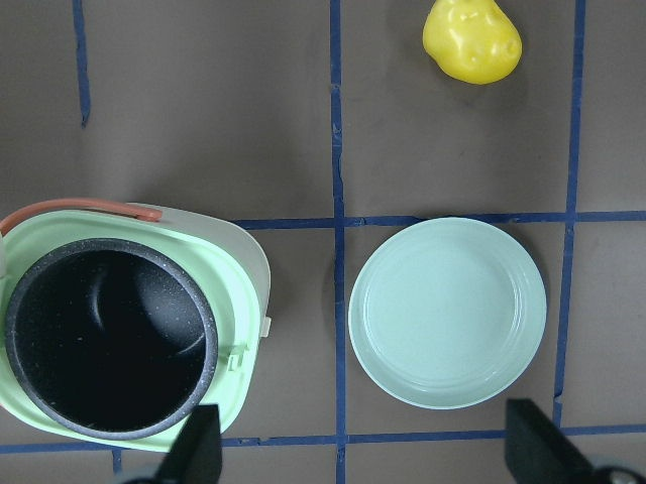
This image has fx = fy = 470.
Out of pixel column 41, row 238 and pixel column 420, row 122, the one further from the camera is pixel column 420, row 122.
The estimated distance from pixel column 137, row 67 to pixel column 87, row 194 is 5.3in.
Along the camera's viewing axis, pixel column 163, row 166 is 18.3in out.
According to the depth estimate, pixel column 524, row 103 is 18.2in from the camera.
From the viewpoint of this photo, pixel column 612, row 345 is 19.7in away.
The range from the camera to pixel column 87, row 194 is 18.3in.
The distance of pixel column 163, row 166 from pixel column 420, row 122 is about 10.2in.
